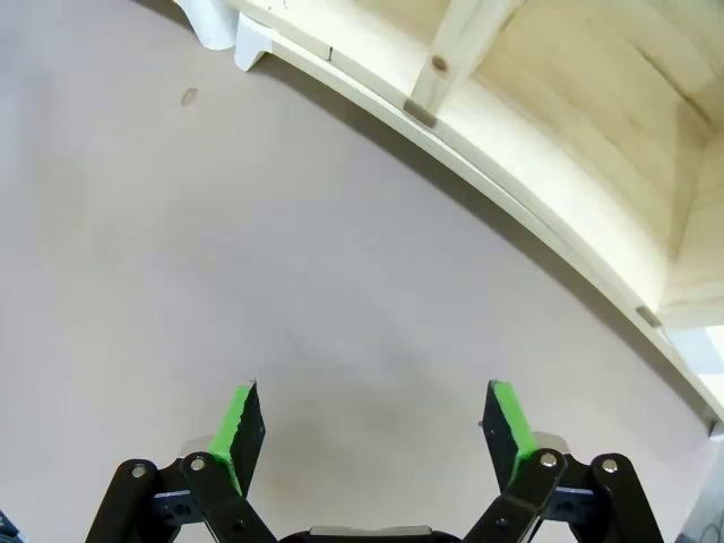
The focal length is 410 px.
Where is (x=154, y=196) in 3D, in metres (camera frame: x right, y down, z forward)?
(-0.140, -0.057, 0.248)

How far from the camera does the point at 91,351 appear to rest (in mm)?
227

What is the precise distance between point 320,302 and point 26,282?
0.220 metres

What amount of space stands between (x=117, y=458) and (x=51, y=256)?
14.8cm

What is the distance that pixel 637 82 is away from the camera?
0.763ft

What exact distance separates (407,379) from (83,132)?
0.979 feet

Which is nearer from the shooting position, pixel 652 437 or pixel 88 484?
pixel 88 484

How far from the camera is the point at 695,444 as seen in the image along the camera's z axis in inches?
10.82

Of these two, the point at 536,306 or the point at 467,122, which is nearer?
the point at 467,122

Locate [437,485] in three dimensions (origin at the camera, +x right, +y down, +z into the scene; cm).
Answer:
(4.9, 13.4, 24.3)

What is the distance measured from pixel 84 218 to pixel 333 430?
0.223 m

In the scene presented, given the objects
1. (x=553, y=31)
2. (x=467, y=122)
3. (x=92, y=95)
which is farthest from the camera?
(x=92, y=95)

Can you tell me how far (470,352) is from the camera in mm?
259

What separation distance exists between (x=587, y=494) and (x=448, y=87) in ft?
0.586

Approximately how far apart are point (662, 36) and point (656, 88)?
45 millimetres

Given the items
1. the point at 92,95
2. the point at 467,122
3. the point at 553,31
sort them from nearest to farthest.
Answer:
1. the point at 467,122
2. the point at 553,31
3. the point at 92,95

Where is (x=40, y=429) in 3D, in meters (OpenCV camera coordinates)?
(-0.228, 0.105, 0.211)

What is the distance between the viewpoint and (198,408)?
0.760 feet

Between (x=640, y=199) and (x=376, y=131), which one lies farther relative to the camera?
(x=376, y=131)

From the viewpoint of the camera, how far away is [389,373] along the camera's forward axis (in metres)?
0.250

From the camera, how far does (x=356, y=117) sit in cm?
27.3

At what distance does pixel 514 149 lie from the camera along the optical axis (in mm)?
208

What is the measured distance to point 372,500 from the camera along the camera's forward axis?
0.236m
